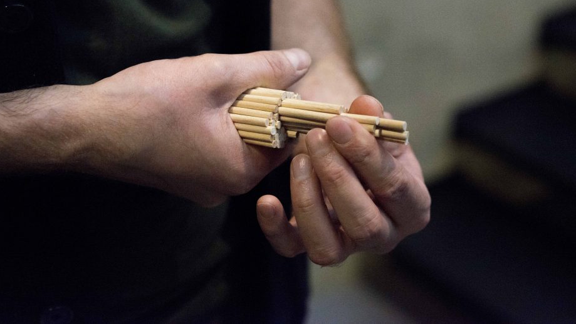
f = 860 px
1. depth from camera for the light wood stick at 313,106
Roughly 50.9 centimetres
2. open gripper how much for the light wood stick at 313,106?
Roughly 0.6 centimetres
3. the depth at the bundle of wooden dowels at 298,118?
Roughly 51.0 centimetres
